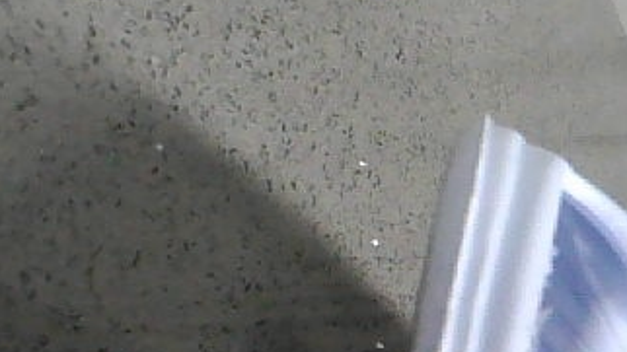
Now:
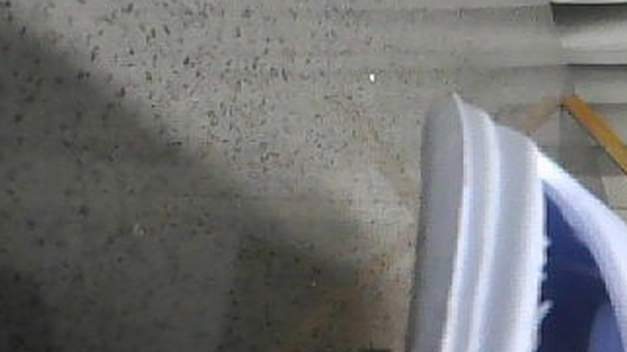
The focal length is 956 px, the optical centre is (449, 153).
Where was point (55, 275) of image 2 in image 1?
out of view
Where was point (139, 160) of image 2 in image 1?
out of view
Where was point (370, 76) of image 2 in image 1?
hidden
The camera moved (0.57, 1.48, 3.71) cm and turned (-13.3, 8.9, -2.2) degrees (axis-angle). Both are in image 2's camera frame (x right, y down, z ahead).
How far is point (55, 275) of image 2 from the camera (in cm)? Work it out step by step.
Same point in image 1: out of view, so can't triangulate
Depth by eye: about 23.2 cm
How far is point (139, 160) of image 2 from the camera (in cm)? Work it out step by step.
Same point in image 1: out of view, so can't triangulate
Depth by eye: about 26.5 cm
